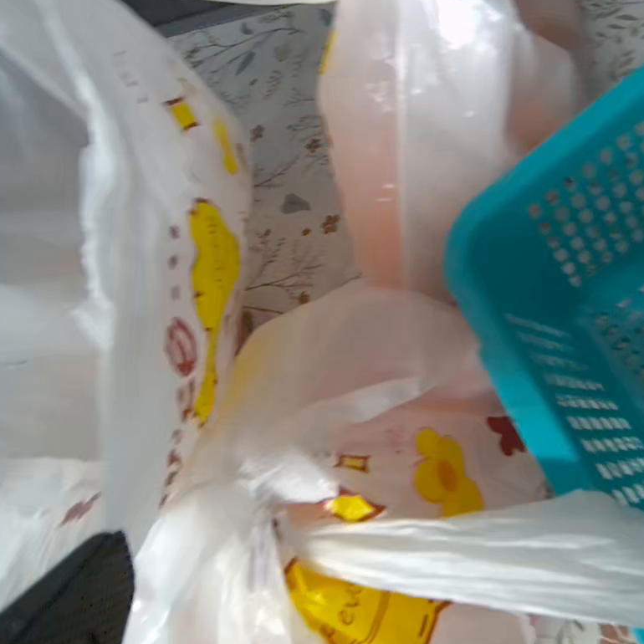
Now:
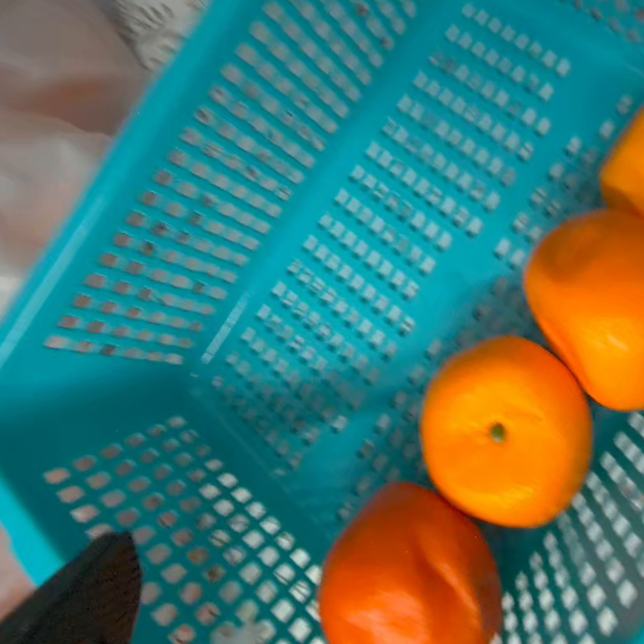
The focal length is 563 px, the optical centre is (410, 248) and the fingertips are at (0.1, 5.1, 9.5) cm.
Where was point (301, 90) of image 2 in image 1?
out of view
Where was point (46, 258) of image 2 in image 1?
[557, 136]
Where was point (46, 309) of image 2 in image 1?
[542, 179]
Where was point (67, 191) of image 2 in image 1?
[555, 98]
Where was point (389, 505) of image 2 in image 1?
out of view
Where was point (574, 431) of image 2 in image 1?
out of view
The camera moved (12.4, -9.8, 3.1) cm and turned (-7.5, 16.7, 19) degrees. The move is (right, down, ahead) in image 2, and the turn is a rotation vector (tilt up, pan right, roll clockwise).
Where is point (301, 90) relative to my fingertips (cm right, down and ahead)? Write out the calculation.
In image 1: out of view, so can't triangulate
Depth by eye: about 27.6 cm
Right of the camera: about -5.3 cm
Down from the camera: about -7.2 cm
Offset = (right, down, depth) - fingertips = (-5.3, -7.2, 27.6) - (0.1, 5.1, 9.5) = (-5.4, -12.3, 18.1) cm
If I closed now, would that point be between the fingertips? no
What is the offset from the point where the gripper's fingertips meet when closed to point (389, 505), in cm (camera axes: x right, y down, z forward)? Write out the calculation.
In image 1: out of view, so can't triangulate
Depth by eye: about 23.6 cm
Right of the camera: about -0.9 cm
Down from the camera: about 10.1 cm
Offset = (right, down, depth) - fingertips = (-0.9, 10.1, 23.6) - (0.1, 5.1, 9.5) = (-1.0, 5.0, 14.1) cm
If I closed now, would that point be between the fingertips? no
